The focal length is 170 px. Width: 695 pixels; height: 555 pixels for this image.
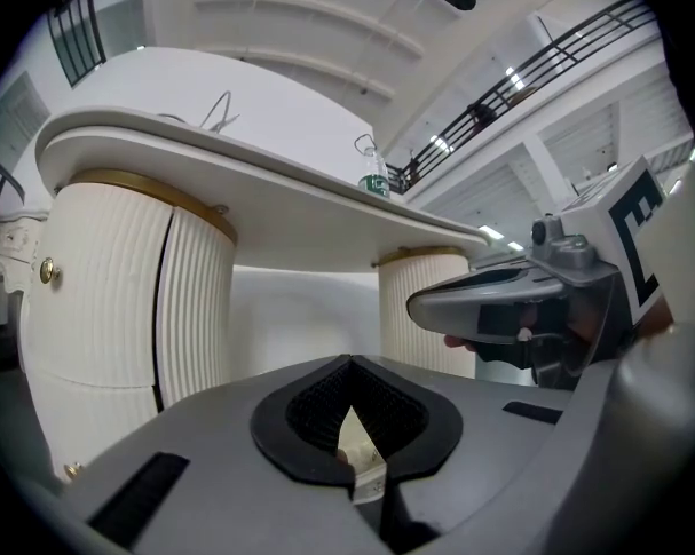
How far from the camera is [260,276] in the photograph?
24.97 inches

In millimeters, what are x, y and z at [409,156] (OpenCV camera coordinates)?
(1607, -3118, 3730)

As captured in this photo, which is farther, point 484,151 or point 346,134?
point 484,151

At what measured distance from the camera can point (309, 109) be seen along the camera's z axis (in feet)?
2.999

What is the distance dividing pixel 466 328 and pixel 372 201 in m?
0.224

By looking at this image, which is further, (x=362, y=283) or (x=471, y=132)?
(x=471, y=132)

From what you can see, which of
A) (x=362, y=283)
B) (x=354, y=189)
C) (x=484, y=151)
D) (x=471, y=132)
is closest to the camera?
(x=354, y=189)

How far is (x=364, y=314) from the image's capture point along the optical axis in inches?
32.21

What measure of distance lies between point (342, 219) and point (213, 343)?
0.985 ft

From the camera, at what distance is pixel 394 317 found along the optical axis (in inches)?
18.11

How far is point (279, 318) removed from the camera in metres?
0.650

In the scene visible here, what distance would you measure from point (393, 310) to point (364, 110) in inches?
180.33

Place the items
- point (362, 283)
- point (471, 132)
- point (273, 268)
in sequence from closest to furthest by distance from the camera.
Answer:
point (273, 268) < point (362, 283) < point (471, 132)

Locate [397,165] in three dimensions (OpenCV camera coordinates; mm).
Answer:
(1366, -3011, 4028)

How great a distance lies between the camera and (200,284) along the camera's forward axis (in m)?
0.208

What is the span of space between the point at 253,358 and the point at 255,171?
0.660 meters

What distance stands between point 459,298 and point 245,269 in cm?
69.5

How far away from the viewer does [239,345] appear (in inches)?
22.46

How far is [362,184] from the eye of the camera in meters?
0.407

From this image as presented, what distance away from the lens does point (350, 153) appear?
102.7cm

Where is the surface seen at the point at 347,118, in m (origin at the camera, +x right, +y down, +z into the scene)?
(0.002, -1.281, 1.078)

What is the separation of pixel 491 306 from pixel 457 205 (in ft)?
12.333
